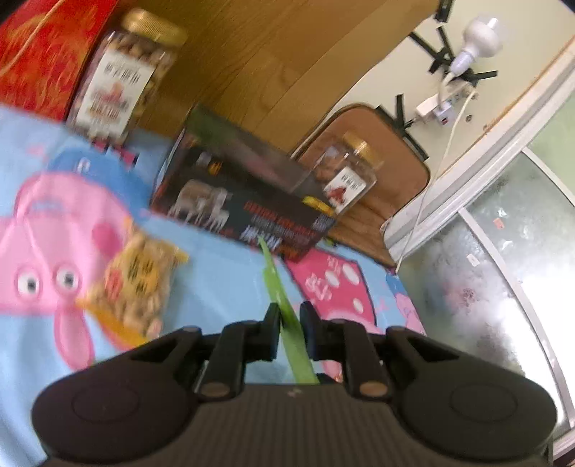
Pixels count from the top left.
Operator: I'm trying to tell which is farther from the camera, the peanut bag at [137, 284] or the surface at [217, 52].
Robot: surface at [217, 52]
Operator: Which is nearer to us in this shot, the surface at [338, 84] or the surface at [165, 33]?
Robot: surface at [165, 33]
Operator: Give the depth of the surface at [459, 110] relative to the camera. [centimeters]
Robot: 45.7
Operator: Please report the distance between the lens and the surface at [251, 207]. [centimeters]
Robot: 26.4
